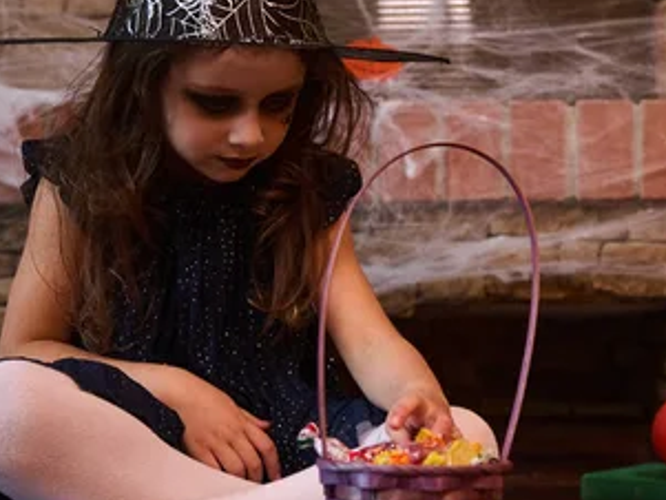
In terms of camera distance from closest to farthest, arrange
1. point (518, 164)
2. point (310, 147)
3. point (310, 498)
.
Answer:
point (310, 498) → point (310, 147) → point (518, 164)

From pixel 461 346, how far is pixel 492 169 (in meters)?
0.58

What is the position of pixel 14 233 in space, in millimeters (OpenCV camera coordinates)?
(-519, -27, 2559)

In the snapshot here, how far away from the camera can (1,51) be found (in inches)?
111

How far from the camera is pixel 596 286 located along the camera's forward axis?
2499 mm

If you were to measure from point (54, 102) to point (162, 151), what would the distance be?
0.95 metres

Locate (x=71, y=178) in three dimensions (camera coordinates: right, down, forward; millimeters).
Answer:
(-274, -76, 1645)

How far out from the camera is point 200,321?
1.69 meters

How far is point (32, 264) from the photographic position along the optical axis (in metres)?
1.67

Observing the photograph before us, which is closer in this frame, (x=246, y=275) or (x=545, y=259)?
(x=246, y=275)

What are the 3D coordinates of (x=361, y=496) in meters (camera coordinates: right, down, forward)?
(0.02, 0.20, 1.24)

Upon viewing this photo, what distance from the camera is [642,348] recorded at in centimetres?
287

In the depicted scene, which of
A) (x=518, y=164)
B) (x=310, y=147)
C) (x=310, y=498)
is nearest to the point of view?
(x=310, y=498)

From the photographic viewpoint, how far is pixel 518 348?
2947 mm

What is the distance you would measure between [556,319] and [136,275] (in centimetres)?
140

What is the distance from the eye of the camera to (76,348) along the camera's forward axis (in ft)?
5.48

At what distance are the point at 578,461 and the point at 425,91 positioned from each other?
2.29 ft

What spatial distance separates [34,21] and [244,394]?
150 centimetres

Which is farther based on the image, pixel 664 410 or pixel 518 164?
pixel 518 164

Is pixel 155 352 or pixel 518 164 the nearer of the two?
pixel 155 352

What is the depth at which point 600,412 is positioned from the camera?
2.91 metres

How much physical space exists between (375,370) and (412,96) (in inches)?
43.5

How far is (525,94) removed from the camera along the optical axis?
2870 mm
